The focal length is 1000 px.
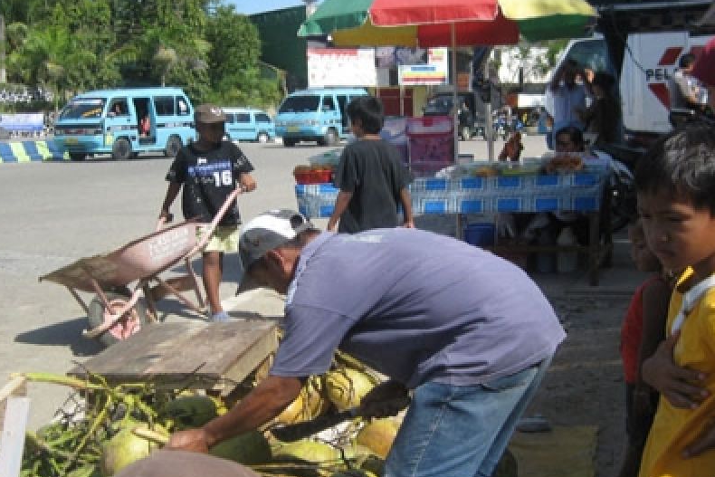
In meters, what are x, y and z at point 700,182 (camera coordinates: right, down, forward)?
(0.73, -0.12, 2.13)

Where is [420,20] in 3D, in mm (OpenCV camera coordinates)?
(546, -1892, 8792)

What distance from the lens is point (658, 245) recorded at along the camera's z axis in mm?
2190

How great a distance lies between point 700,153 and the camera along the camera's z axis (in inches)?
84.6

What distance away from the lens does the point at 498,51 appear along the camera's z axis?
5664 cm

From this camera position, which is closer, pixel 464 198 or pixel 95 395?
pixel 95 395

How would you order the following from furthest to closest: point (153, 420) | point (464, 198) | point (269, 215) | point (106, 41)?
1. point (106, 41)
2. point (464, 198)
3. point (153, 420)
4. point (269, 215)

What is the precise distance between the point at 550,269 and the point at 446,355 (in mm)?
6675

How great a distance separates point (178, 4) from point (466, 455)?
4783 centimetres

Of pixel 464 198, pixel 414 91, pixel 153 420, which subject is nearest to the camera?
pixel 153 420

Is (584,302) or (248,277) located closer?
(248,277)

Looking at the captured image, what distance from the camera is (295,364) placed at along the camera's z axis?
2844 mm

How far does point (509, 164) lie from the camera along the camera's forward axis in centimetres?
957

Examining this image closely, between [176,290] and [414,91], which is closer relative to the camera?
[176,290]

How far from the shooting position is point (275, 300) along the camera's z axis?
899cm

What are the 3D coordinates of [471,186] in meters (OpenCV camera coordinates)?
(1.00, -0.45, 8.89)

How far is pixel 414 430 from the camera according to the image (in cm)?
305

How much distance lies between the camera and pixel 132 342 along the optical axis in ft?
15.8

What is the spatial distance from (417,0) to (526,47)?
48104 millimetres

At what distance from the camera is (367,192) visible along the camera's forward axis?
7.12 m

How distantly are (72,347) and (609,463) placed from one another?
14.2 ft

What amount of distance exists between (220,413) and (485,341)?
156 cm

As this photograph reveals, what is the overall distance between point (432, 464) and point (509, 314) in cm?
51
